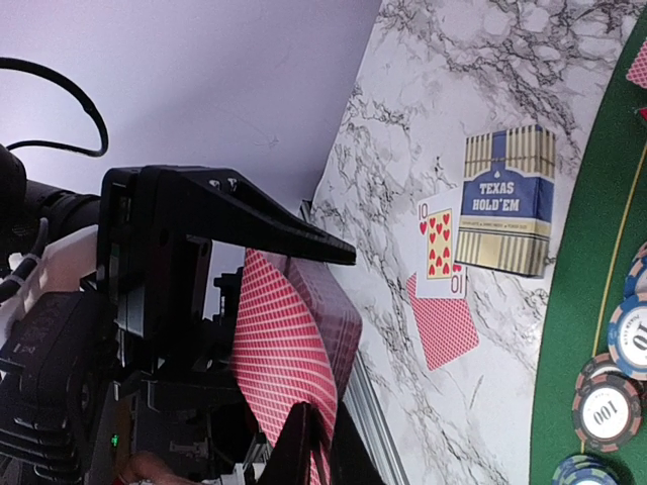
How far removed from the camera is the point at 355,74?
0.499m

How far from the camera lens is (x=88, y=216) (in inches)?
5.53

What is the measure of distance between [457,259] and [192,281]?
0.171 m

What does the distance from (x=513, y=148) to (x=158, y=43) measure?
0.471m

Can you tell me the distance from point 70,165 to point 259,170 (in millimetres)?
343

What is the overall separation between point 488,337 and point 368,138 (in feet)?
0.927

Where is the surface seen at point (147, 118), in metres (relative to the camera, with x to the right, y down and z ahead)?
(-0.264, -0.190, 0.481)

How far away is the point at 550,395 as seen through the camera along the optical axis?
0.155 m

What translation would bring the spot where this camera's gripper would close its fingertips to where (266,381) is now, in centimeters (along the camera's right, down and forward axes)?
(-1.9, -0.1, 2.4)

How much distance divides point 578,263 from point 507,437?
11.9 centimetres

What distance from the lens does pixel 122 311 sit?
124 mm

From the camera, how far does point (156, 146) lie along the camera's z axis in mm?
513

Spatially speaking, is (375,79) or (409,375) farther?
(375,79)

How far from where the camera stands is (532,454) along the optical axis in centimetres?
15.4

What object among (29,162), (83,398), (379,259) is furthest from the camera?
(29,162)

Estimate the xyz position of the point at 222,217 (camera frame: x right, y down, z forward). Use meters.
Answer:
(-0.033, -0.008, 0.121)

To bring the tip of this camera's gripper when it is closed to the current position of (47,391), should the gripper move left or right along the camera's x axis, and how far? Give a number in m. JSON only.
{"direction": "left", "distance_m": 0.058}

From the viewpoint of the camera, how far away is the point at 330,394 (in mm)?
83

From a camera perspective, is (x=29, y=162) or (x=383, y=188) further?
(x=29, y=162)

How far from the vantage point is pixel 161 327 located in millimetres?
145

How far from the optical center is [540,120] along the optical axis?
184 millimetres

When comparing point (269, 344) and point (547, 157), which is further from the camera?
point (547, 157)

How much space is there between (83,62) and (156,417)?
3.351 metres

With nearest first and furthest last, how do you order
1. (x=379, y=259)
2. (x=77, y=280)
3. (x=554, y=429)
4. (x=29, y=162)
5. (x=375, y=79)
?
(x=77, y=280)
(x=554, y=429)
(x=379, y=259)
(x=375, y=79)
(x=29, y=162)

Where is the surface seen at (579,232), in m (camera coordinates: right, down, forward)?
(0.146, -0.004, 0.154)

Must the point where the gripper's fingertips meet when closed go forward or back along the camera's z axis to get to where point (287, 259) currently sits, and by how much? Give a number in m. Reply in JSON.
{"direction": "forward", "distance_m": 0.037}

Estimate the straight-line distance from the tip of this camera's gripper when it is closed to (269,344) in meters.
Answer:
0.034
